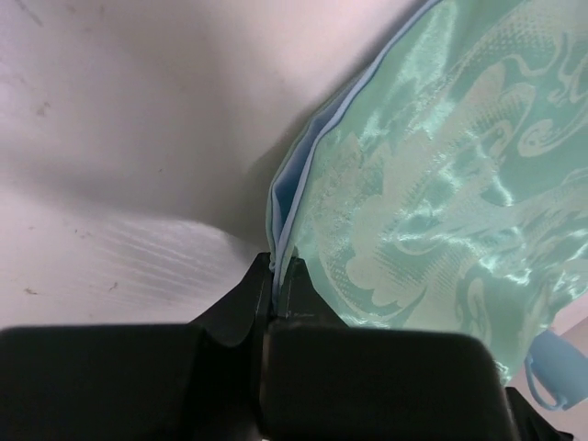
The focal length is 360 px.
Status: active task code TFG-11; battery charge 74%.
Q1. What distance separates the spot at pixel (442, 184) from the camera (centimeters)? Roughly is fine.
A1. 18

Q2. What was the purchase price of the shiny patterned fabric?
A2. The photo cannot tell.

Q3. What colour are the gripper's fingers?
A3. The gripper's fingers are black.

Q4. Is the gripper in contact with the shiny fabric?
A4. Yes, it is.

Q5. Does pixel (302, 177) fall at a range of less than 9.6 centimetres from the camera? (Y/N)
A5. N

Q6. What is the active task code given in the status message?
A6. The active task code is TFG-11.

